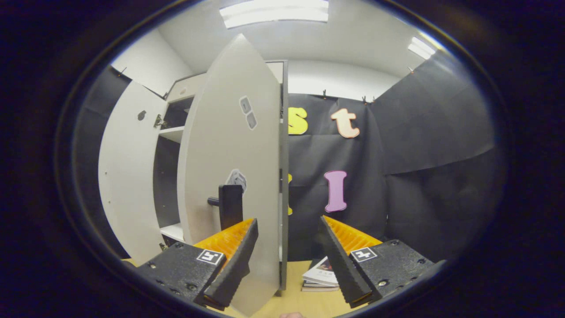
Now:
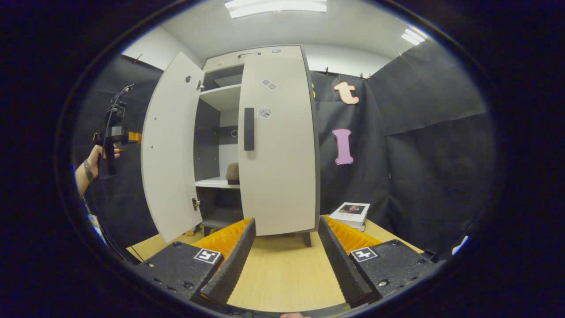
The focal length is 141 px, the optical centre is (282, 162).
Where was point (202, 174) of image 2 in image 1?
[167, 220]
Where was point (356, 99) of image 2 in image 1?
[357, 130]
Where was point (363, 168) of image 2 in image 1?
[356, 214]
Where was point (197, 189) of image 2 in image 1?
[164, 236]
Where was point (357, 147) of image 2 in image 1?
[353, 191]
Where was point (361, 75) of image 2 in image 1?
[364, 98]
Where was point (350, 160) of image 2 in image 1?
[343, 206]
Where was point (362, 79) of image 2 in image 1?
[365, 104]
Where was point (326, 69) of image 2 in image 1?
[324, 91]
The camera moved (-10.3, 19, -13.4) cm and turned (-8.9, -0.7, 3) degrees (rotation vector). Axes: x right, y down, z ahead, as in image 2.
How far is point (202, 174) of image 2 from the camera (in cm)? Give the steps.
Match in image 1: (167, 220)
Lens distortion: too large to triangulate
Depth ~ 57.9 cm
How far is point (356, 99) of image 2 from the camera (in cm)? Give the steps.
Match in image 1: (357, 130)
Lens distortion: too large to triangulate
Depth ~ 97.1 cm
